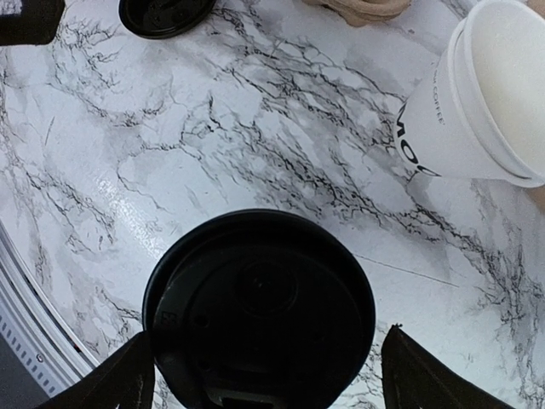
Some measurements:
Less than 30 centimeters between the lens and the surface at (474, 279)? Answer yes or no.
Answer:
Yes.
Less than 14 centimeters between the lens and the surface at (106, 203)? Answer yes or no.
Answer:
No.
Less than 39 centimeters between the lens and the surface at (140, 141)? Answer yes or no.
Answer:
Yes.
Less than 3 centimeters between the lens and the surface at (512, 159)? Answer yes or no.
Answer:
No.
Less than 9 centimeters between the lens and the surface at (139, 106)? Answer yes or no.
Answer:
No.
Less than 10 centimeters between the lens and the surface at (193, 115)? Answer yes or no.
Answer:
No.
